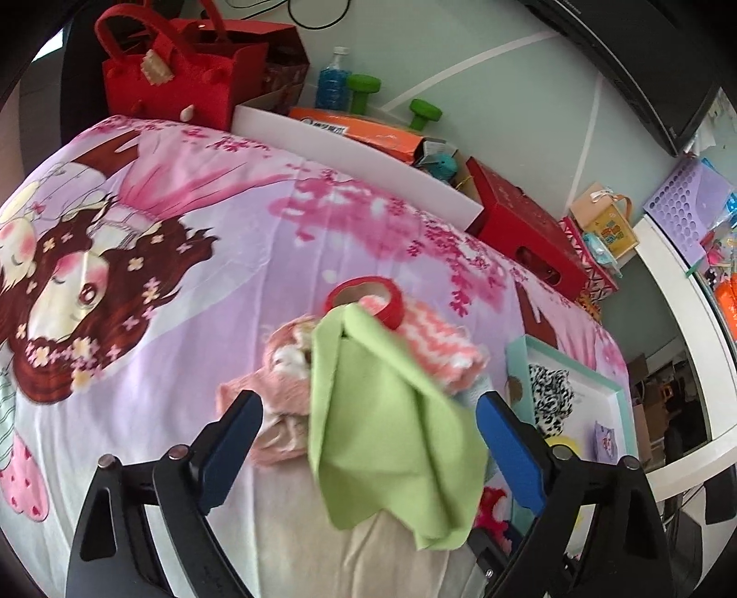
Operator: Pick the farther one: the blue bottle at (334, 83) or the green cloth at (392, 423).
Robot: The blue bottle
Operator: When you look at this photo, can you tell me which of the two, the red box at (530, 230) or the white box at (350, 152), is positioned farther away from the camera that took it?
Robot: The red box
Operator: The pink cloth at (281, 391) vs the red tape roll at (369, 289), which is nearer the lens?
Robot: The pink cloth
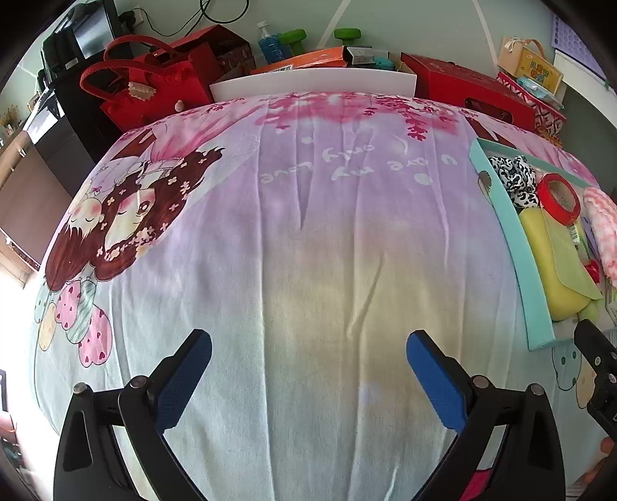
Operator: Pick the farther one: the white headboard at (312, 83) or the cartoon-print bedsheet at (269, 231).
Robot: The white headboard
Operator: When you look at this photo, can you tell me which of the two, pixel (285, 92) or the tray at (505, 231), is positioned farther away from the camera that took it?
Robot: Pixel (285, 92)
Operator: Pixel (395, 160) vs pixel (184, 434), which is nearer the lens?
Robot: Pixel (184, 434)
